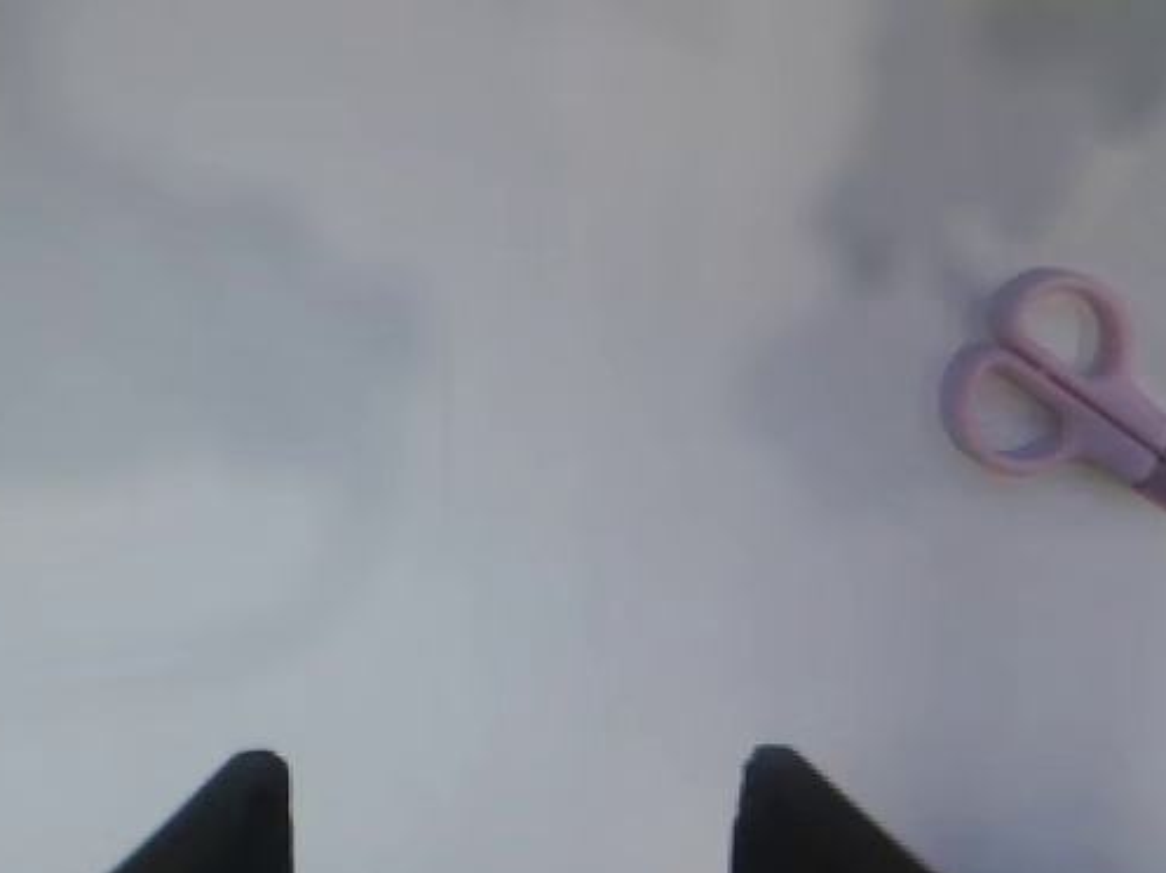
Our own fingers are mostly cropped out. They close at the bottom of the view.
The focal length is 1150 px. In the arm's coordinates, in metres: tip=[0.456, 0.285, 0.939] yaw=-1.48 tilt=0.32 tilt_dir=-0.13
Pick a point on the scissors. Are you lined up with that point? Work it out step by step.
Scissors: at (1110, 423)
Going straight down, the gripper lands at: (457, 623)
Error right in the picture ≈ 0.165 m
Error up in the picture ≈ 0.052 m
Picture right, in the arm's axes = (cos(yaw), sin(yaw)) = (cos(-1.48), sin(-1.48)) = (0.091, -0.996)
Picture up, in the arm's axes = (-sin(yaw), cos(yaw)) = (0.996, 0.091)
Move = error right * picture right + error up * picture up = 0.165 * (0.091, -0.996) + 0.052 * (0.996, 0.091) = (0.067, -0.160) m
Target = tip + move = (0.456, 0.285) + (0.067, -0.160) = (0.523, 0.125) m
Distance to move = sqrt(0.067^2 + (-0.160)^2) = 0.173 m
Lined up (within 0.02 m)? 0.173 >= 0.02, so no
